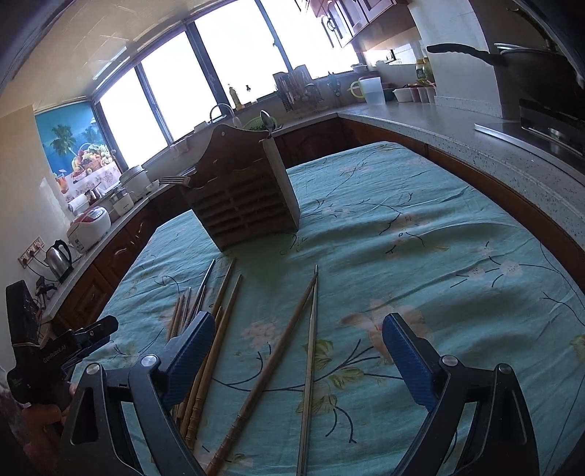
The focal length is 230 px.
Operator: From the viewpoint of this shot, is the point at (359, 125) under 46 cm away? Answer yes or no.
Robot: No.
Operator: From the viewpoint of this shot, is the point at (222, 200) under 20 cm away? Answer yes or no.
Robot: No.
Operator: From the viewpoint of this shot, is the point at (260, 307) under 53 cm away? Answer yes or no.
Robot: Yes.
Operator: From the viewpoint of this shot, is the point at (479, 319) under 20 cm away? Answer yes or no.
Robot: Yes.
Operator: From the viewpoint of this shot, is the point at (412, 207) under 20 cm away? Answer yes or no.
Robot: No.
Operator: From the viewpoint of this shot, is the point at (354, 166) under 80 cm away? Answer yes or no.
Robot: Yes.
